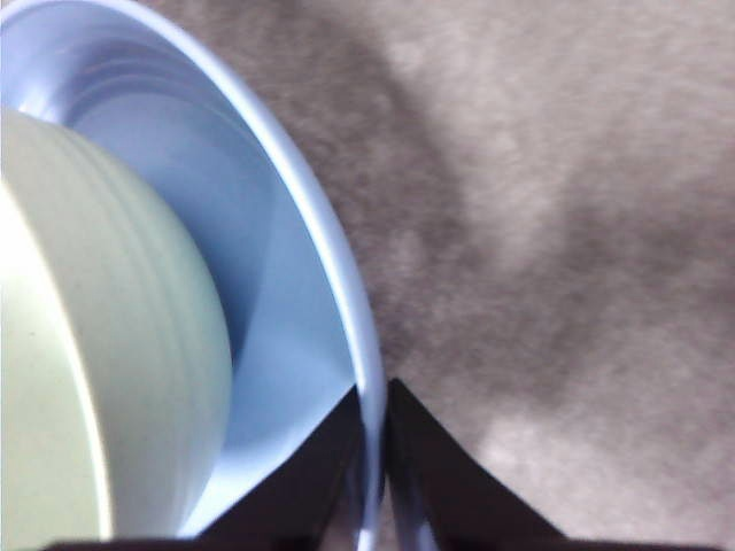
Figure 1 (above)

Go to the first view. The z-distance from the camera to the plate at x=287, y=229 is 13.0 cm.
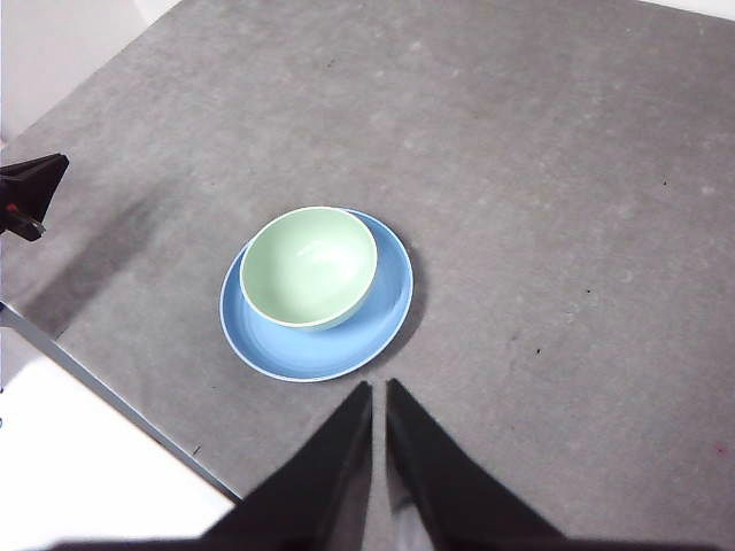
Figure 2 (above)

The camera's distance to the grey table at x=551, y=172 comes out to 57.3 cm.
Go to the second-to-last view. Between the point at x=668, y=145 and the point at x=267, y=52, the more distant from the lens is the point at x=267, y=52.
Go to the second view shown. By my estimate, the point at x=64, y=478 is 48.7 cm from the camera.
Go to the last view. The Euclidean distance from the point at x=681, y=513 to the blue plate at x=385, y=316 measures 29.1 cm.
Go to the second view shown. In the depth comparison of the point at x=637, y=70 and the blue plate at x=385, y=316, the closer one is the blue plate at x=385, y=316.
